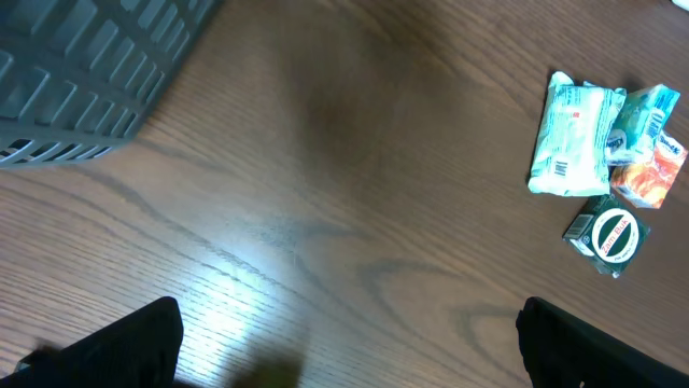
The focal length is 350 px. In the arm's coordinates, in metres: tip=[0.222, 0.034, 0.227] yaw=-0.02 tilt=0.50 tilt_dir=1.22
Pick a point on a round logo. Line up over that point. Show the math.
Round logo: at (616, 227)
Spot straight below the gripper: (301, 232)
Offset right in the picture ≈ 0.319 m
Offset up in the picture ≈ 0.007 m
Picture right, in the arm's axes = (cos(yaw), sin(yaw)) = (cos(-0.02), sin(-0.02)) = (1.000, -0.020)
Picture up, in the arm's axes = (-sin(yaw), cos(yaw)) = (0.020, 1.000)
Move = offset right × picture right + offset up × picture up = 0.319 × (1.000, -0.020) + 0.007 × (0.020, 1.000) = (0.319, 0.001) m
Goal = tip + move = (0.222, 0.034) + (0.319, 0.001) = (0.541, 0.035) m
Length of the move = √(0.319² + 0.001²) = 0.319 m
Lined up before the move (within 0.02 m)? 0.319 ≥ 0.02, so no
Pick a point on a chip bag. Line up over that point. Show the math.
Chip bag: at (571, 172)
Spot straight below the gripper: (301, 232)
Offset right in the picture ≈ 0.262 m
Offset up in the picture ≈ 0.062 m
Picture right, in the arm's axes = (cos(yaw), sin(yaw)) = (cos(-0.02), sin(-0.02)) = (1.000, -0.020)
Picture up, in the arm's axes = (-sin(yaw), cos(yaw)) = (0.020, 1.000)
Move = offset right × picture right + offset up × picture up = 0.262 × (1.000, -0.020) + 0.062 × (0.020, 1.000) = (0.263, 0.057) m
Goal = tip + move = (0.222, 0.034) + (0.263, 0.057) = (0.485, 0.091) m
Length of the move = √(0.263² + 0.057²) = 0.269 m
Lined up before the move (within 0.02 m)? 0.269 ≥ 0.02, so no
